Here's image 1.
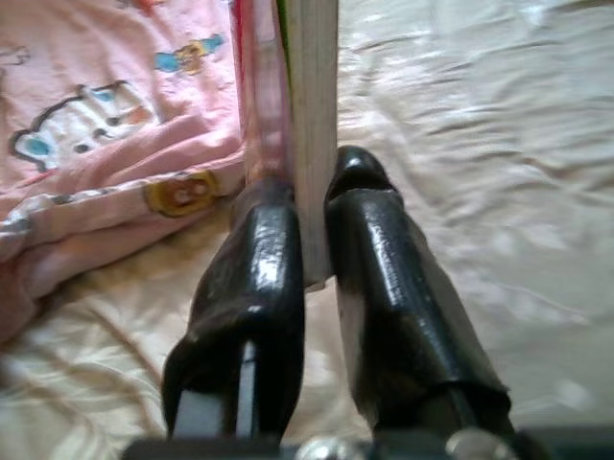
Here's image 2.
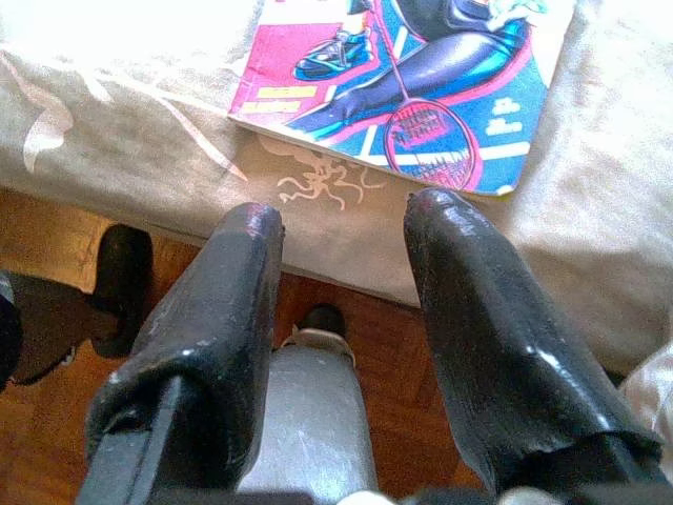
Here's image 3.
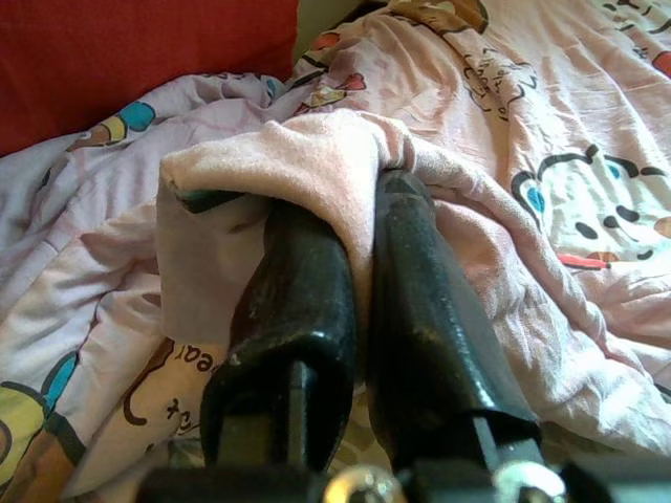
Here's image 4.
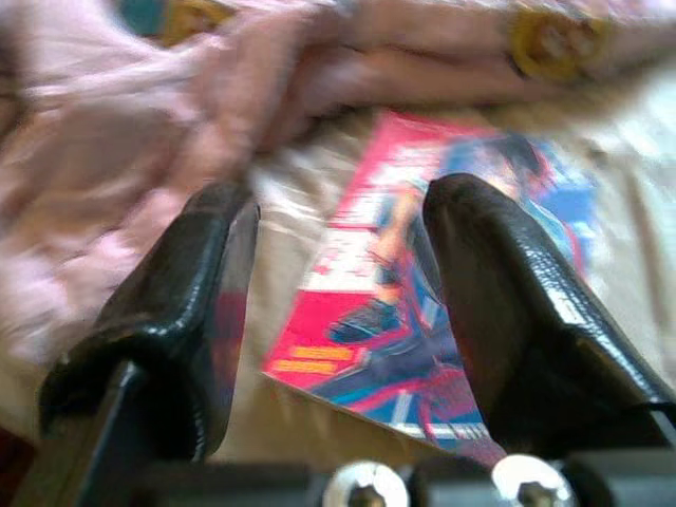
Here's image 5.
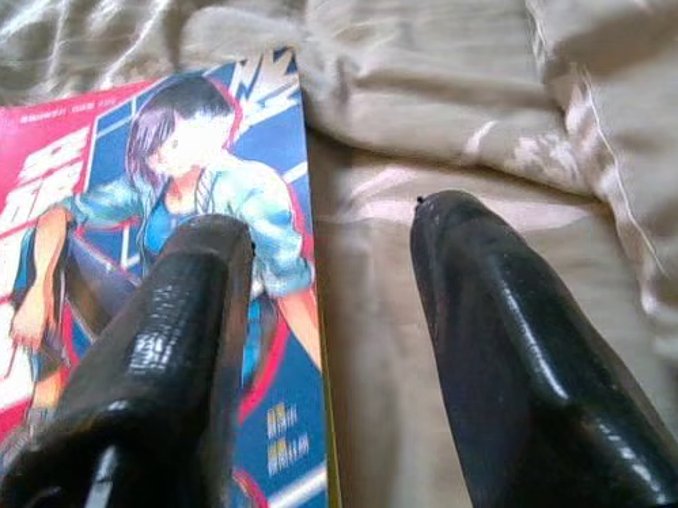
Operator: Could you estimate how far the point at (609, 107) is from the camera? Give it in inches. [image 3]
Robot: 20.1 inches
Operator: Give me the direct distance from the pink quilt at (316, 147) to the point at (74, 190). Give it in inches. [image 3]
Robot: 13.5 inches
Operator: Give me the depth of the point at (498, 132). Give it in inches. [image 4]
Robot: 11.4 inches
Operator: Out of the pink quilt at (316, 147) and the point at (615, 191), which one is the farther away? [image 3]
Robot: the point at (615, 191)
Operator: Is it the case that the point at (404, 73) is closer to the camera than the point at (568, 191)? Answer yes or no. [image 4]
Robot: no
